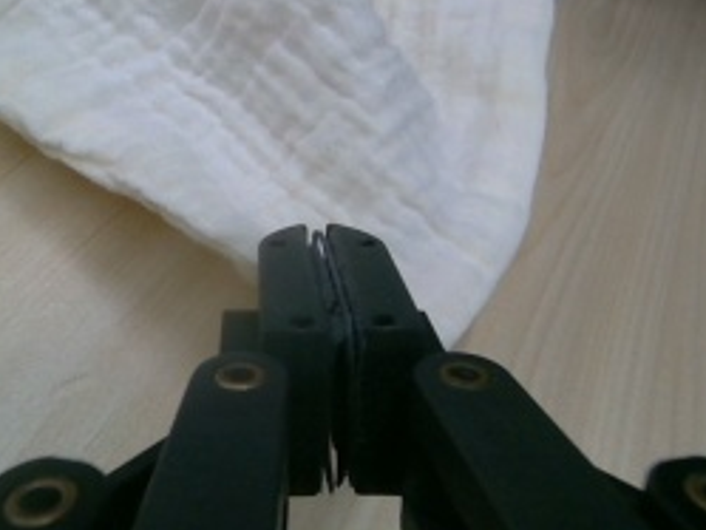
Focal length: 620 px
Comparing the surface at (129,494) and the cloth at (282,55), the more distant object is the cloth at (282,55).
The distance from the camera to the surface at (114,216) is 5.5 inches.
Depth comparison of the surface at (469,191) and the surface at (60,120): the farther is the surface at (469,191).
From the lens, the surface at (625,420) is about 6.8 inches away.
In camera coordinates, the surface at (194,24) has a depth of 5.1 inches.
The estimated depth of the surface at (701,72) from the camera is 11.2 inches.
